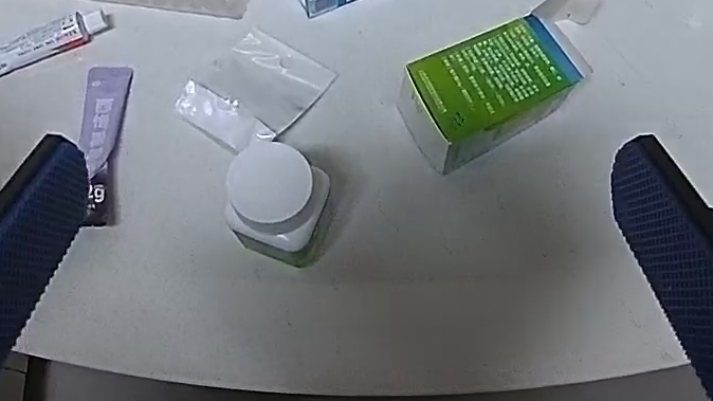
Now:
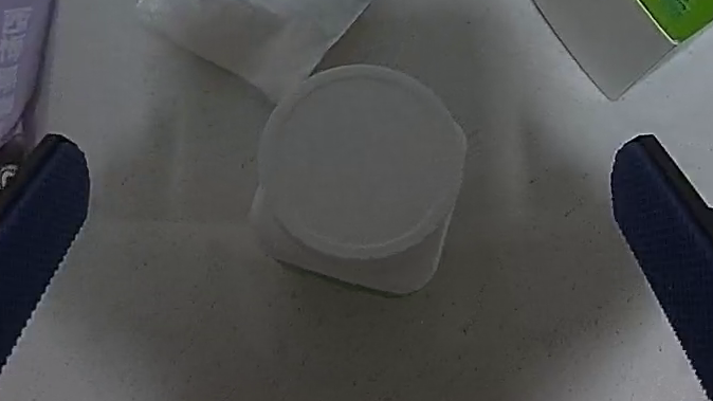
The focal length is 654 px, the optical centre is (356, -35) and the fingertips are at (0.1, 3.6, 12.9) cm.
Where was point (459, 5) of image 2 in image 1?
[360, 115]
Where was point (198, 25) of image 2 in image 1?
[210, 120]
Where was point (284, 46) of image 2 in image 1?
[255, 135]
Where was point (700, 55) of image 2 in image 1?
[498, 153]
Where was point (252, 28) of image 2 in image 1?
[238, 123]
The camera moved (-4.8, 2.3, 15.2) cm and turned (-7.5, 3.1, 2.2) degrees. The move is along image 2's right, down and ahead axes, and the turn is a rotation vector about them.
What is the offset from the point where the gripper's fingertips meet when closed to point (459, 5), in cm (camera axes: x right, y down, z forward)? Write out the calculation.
Same point in image 1: (360, 115)
Lens distortion: small
With the camera's turn undone = (360, 115) rotated by (7.5, -3.1, -2.2) degrees = (329, 28)
Parallax in x = 329 - 459 = -130 px
Pixels from centre = 329 - 356 = -27 px
Depth = (focal length * move right - pixels from centre * move ahead) / parallax = (654 * (-4.8) - (-27) * 15.2) / (-130) = (-3139.2 - (-410.4)) / (-130) = -2728.8 / (-130) = 21.0 cm
Right of the camera = (x - centre x) * depth / focal length = (459 - 356) * 21.0 / 654 = 3.3 cm
Down from the camera = (y - centre y) * depth / focal length = (5 - (-35)) * 21.0 / 654 = 1.3 cm
Offset = (right, down, depth) - fingertips = (3.3, 1.3, 21.0) - (0.1, 3.6, 12.9) = (3.2, -2.3, 8.1) cm
Between the fingers? no
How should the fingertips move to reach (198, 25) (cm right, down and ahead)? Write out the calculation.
Same point in image 1: (210, 120)
Lens distortion: too large to triangulate
Depth: about 18.7 cm
Right of the camera = (x - centre x) * depth / focal length = (198 - 356) * 18.7 / 654 = -4.5 cm
Down from the camera = (y - centre y) * depth / focal length = (25 - (-35)) * 18.7 / 654 = 1.7 cm
Offset = (right, down, depth) - fingertips = (-4.5, 1.7, 18.7) - (0.1, 3.6, 12.9) = (-4.6, -1.9, 5.8) cm
Between the fingers? no
